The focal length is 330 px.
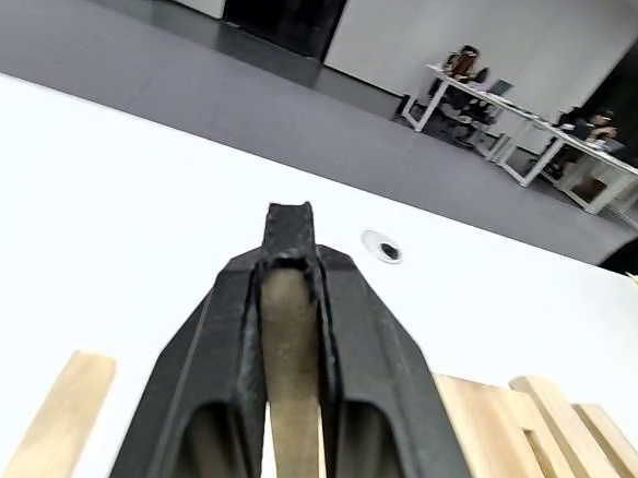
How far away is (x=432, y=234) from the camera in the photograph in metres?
0.511

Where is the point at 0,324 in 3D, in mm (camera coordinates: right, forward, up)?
(-180, 180, -49)

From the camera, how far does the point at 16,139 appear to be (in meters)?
0.300

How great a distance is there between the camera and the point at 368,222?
45.9cm

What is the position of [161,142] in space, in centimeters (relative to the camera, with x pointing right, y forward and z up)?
(-18.9, 39.6, 11.6)

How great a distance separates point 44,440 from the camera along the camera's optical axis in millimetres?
148

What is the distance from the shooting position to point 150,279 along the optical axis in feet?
0.805

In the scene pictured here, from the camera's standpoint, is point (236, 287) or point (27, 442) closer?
point (236, 287)

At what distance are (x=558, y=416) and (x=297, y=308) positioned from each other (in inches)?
12.50

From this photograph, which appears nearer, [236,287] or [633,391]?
[236,287]

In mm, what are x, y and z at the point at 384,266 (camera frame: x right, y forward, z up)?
(76, 390, -33)

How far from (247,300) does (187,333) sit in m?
0.013

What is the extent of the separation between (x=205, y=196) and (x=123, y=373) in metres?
0.205

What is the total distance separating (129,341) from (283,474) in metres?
0.161

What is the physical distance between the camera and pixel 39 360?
0.574 ft

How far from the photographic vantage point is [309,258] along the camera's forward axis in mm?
67

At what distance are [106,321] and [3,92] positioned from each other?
32.2 cm

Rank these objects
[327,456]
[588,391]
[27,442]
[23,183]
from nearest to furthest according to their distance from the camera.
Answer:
[327,456] < [27,442] < [23,183] < [588,391]

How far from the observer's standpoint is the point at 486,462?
0.210 m

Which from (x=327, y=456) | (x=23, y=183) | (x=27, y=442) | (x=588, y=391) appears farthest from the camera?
(x=588, y=391)

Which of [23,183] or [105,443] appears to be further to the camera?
[23,183]

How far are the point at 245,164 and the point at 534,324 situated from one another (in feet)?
1.414

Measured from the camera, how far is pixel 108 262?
242mm
